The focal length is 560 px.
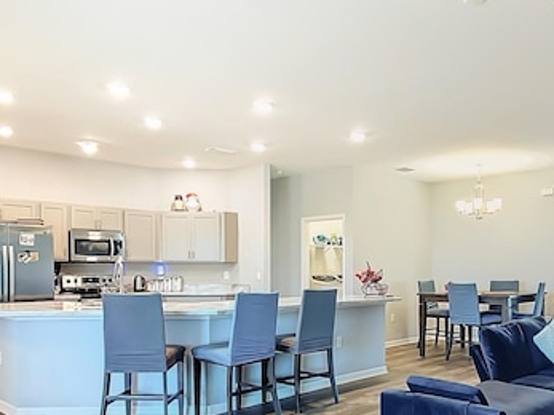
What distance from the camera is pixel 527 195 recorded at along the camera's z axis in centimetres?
849

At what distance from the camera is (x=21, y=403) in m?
4.53

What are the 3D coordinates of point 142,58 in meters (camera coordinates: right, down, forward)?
(-0.93, -1.03, 4.13)

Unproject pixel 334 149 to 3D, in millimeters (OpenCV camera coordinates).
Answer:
(728, -705, 7024)

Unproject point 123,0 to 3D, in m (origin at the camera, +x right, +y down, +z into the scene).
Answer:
(-0.84, -1.13, 3.30)

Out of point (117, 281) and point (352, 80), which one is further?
point (117, 281)

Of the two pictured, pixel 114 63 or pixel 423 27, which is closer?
pixel 423 27

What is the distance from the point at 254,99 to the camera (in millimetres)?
5051

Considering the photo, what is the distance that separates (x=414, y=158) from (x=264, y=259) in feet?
8.34

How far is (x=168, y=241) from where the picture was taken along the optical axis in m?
8.27

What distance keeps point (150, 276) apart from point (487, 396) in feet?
20.0

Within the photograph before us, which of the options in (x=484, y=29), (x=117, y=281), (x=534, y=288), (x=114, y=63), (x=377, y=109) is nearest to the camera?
(x=484, y=29)

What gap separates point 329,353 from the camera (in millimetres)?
4988

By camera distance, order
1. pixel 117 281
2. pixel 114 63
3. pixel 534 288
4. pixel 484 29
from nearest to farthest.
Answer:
1. pixel 484 29
2. pixel 114 63
3. pixel 117 281
4. pixel 534 288

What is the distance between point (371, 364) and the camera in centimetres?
603

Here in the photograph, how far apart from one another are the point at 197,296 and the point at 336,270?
10.4ft

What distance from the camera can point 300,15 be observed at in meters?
3.41

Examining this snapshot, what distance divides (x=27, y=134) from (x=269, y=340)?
3.85 meters

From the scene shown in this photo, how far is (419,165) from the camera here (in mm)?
8019

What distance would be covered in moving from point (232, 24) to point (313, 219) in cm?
537

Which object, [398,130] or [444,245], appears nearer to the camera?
[398,130]

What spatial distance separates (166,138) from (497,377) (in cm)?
442

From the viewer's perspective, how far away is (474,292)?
23.4ft
